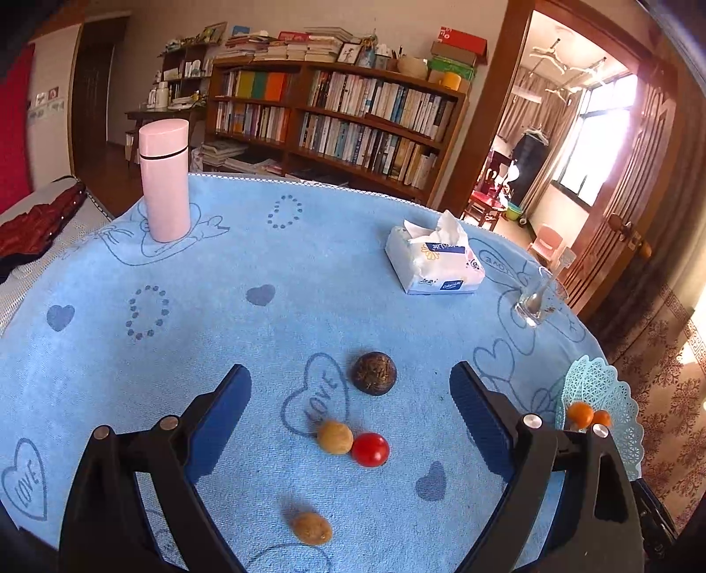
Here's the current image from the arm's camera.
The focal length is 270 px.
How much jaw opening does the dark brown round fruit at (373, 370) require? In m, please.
roughly 0.040 m

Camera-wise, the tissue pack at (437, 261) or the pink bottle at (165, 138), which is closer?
the pink bottle

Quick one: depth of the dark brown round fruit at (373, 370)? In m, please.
roughly 0.230 m

